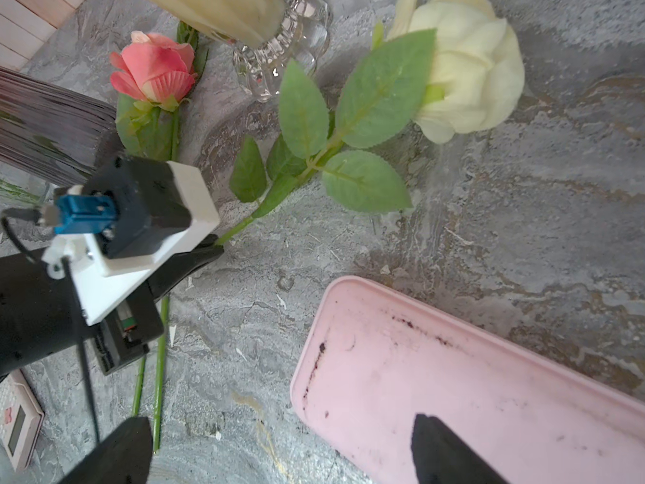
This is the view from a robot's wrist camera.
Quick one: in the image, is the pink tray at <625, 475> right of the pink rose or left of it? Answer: Right
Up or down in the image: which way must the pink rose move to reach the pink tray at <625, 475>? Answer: Down
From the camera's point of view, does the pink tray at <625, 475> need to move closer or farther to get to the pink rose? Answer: Farther
